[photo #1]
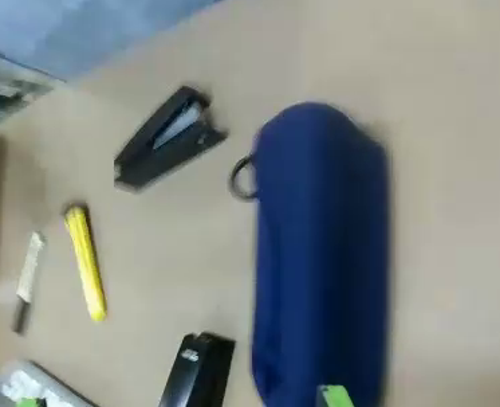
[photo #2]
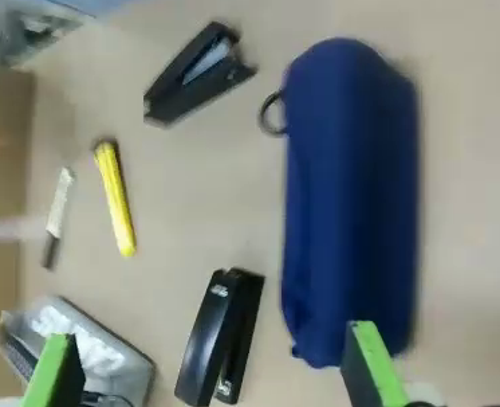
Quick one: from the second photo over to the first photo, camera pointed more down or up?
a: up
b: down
a

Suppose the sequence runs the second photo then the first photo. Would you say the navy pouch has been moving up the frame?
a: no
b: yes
a

